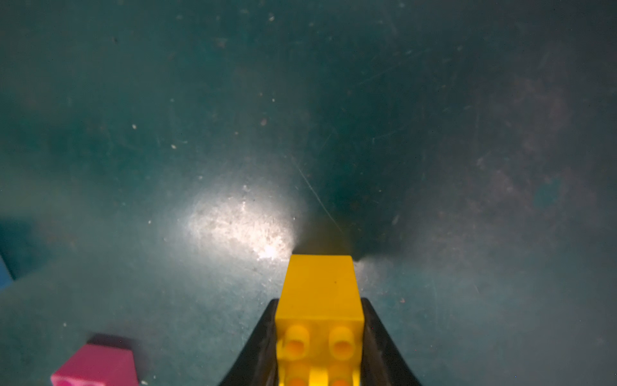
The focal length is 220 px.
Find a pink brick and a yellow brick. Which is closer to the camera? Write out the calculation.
Pink brick: pixel (99, 365), depth ~ 13.3 cm
Yellow brick: pixel (320, 317), depth ~ 7.5 cm
Compare the depths: 7.5 < 13.3
Closer to the camera: yellow brick
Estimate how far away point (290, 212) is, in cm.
11.0
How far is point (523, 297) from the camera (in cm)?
11.4
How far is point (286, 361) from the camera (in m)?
0.076
